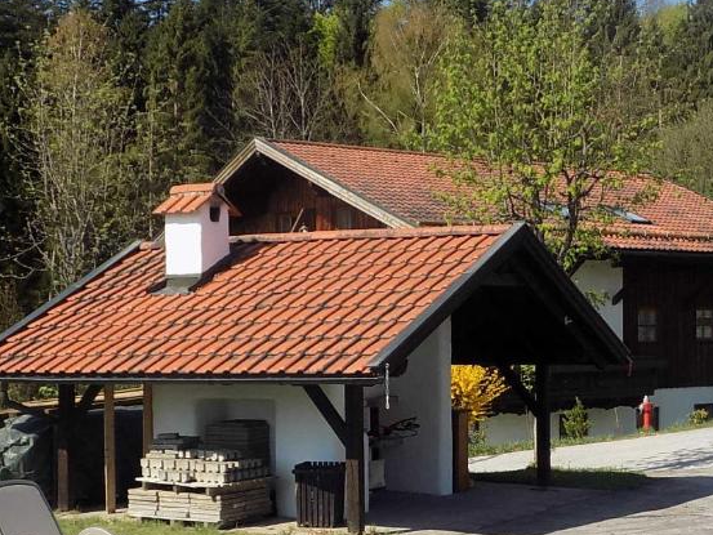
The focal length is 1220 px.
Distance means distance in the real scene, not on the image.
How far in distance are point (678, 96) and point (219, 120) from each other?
22.1 metres

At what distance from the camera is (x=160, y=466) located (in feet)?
52.1

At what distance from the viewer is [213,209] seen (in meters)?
18.1

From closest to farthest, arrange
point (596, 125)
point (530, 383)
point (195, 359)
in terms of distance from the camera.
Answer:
point (195, 359), point (596, 125), point (530, 383)

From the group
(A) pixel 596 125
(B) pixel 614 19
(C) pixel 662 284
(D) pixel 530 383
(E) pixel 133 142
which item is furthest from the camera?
(B) pixel 614 19

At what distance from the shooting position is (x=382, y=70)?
2172 inches

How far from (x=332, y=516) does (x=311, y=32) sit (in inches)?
1996

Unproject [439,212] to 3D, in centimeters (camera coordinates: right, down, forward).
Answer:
(197, -132, 2911)

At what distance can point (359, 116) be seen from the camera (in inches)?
2184

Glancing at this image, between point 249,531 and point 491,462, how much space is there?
9.08m

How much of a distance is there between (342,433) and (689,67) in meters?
59.3

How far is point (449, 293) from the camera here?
14653mm

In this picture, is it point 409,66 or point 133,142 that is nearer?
point 133,142

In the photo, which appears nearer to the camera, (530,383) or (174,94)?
(530,383)

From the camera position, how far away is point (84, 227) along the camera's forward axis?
35.9 m

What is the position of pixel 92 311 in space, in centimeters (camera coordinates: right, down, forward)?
(-393, 66, 1830)

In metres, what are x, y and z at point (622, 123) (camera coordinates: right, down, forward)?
(4.80, -2.60, 22.03)

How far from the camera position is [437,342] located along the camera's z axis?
17449 millimetres

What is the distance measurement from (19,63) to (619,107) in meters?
25.7

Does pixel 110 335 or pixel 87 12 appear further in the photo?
pixel 87 12

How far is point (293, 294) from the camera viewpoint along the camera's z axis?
16.6 metres

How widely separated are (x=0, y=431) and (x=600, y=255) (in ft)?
39.6

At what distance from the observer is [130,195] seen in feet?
136
